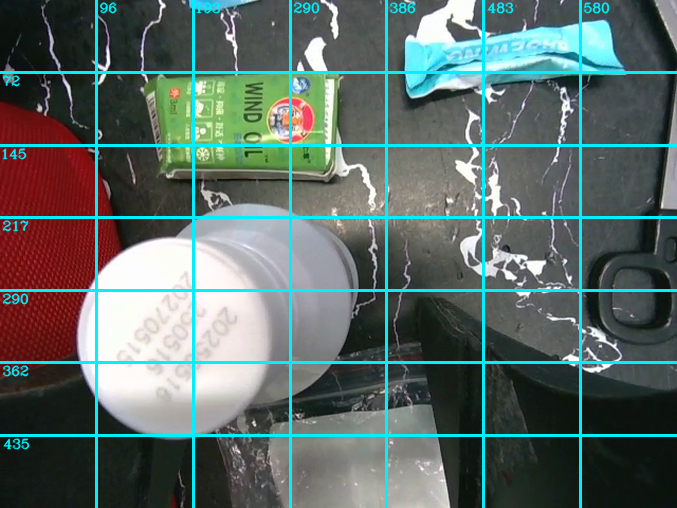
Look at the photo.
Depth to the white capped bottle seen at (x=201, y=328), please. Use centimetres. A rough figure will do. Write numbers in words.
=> six centimetres
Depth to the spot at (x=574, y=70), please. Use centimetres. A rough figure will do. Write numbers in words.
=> fourteen centimetres
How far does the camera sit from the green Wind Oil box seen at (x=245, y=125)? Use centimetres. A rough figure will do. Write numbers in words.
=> thirteen centimetres
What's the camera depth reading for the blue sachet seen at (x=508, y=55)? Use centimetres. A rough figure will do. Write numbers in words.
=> fourteen centimetres
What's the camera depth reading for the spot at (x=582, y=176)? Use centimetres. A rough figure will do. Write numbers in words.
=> fifteen centimetres
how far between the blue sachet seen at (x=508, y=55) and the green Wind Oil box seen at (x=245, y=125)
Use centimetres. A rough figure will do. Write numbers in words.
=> nine centimetres
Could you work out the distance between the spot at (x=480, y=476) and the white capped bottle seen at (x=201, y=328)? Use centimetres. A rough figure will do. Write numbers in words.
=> seven centimetres
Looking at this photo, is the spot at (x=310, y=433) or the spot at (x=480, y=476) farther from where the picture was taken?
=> the spot at (x=310, y=433)
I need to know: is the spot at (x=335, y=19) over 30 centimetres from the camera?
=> no
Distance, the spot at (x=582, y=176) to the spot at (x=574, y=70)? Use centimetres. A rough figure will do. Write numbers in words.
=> four centimetres
